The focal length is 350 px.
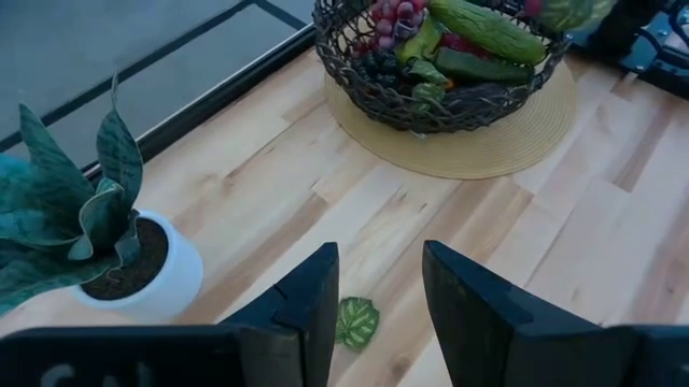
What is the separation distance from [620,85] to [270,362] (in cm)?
66.6

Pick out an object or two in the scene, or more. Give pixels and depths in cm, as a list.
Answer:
- small green leaf (353, 321): 34.1 cm

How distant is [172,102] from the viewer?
64.09 inches

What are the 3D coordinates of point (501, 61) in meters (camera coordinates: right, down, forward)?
(0.195, -0.172, 0.441)

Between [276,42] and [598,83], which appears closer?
[598,83]

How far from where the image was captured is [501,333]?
0.061 m

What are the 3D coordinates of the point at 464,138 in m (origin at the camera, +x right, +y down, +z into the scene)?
(0.157, -0.079, 0.470)

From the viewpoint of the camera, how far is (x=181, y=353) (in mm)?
36

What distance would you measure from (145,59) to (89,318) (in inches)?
71.39

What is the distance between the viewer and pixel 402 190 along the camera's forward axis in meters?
0.432

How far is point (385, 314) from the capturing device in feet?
1.178

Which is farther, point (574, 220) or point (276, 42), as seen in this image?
point (276, 42)

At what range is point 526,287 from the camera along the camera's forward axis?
37.2 centimetres

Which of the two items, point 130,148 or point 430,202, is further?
point 430,202

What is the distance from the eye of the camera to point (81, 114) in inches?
62.47

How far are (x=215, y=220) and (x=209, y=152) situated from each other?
105 millimetres

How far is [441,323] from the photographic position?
0.090 meters

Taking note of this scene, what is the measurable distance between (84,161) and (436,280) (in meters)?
1.786
